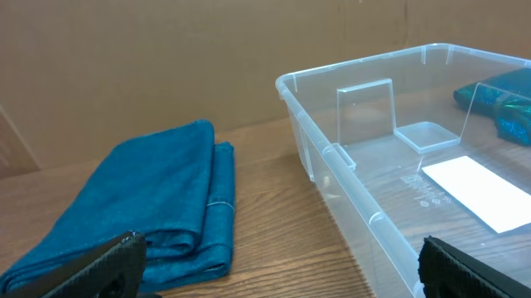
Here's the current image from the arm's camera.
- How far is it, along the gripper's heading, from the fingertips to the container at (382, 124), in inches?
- 14.5 inches
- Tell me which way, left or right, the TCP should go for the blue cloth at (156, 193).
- left
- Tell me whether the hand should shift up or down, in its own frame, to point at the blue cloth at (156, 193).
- down
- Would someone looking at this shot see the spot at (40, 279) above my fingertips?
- no
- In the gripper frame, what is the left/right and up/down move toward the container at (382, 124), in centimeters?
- 16.6 centimeters right, then 10.0 centimeters down
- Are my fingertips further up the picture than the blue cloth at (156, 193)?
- no
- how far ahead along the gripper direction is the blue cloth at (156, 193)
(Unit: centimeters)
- 22.1 centimeters
